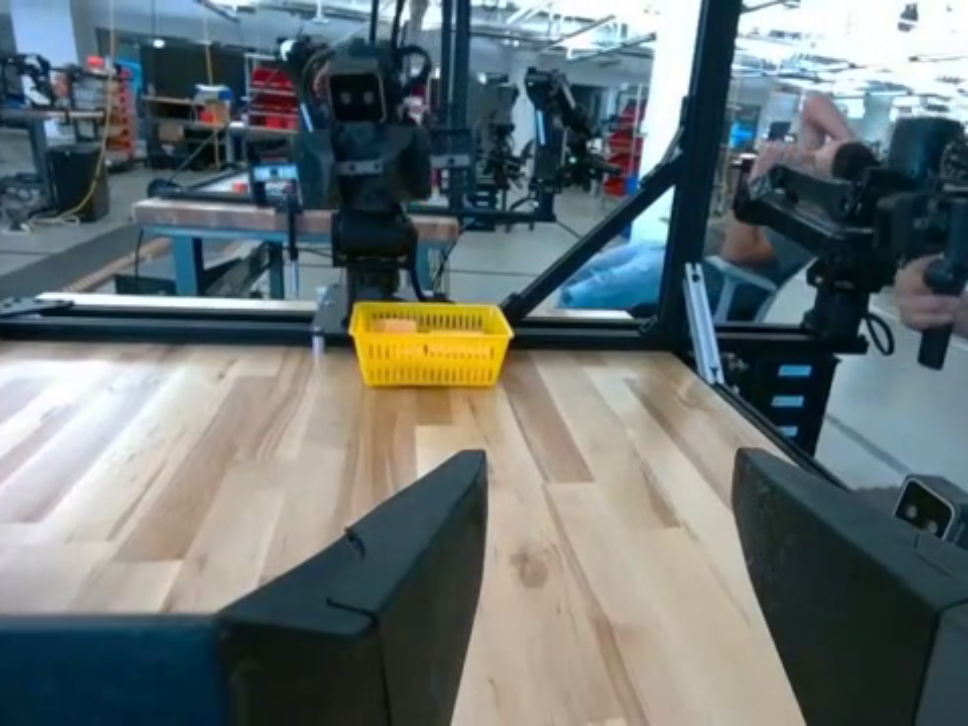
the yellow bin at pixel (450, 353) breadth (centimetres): 14.3
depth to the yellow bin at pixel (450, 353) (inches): 24.7
